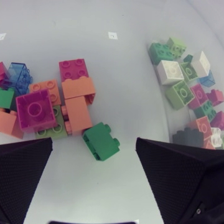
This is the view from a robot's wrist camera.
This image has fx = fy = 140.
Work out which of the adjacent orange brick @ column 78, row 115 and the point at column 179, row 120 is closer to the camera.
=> The adjacent orange brick @ column 78, row 115.
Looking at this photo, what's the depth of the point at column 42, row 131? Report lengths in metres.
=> 0.123 metres.
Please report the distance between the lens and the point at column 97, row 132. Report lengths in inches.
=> 4.9 inches.
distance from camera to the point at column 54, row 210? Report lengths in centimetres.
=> 11.6 centimetres.
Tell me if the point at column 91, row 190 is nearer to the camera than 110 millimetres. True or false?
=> False.
